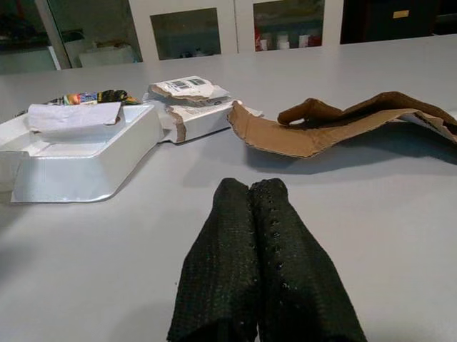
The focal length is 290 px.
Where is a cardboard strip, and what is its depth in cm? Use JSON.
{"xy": [325, 125], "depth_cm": 24.9}
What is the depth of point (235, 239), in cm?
6.5
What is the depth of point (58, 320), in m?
0.125
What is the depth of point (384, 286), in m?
0.124
